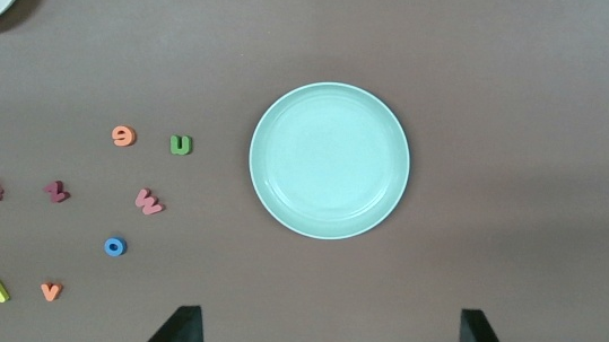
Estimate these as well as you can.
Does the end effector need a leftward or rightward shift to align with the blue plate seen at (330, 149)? left
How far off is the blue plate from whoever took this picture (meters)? 0.562
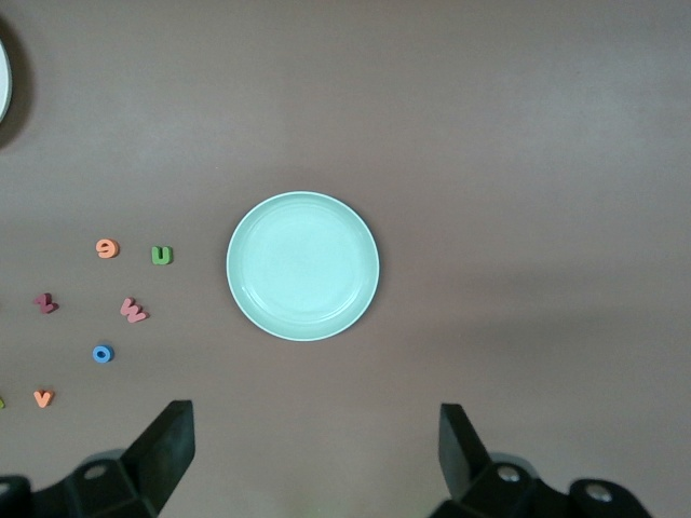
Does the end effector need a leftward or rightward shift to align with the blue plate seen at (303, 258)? left
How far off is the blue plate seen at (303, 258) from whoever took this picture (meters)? 0.564
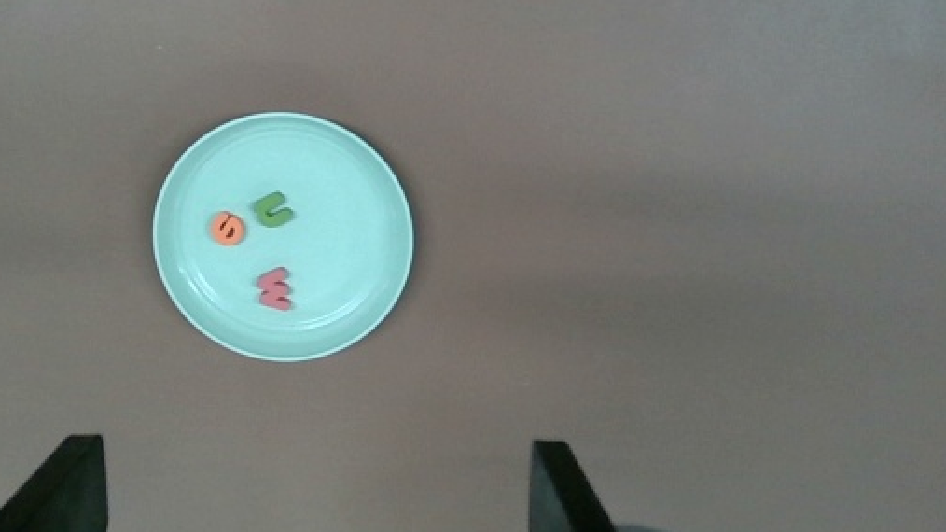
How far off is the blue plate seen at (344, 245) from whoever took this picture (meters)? 0.576
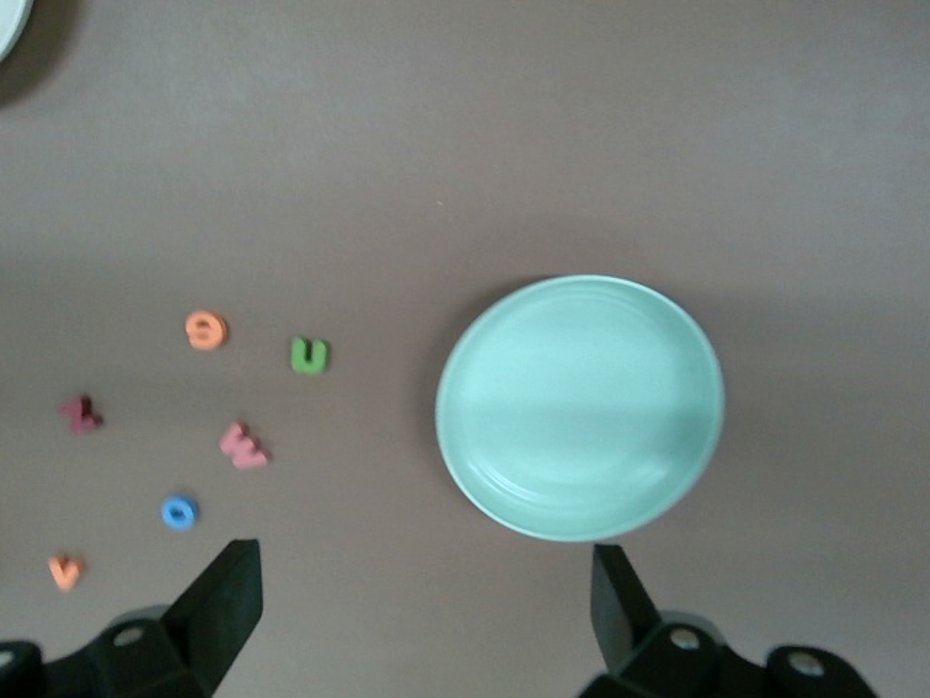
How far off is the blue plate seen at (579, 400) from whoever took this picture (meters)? 0.411
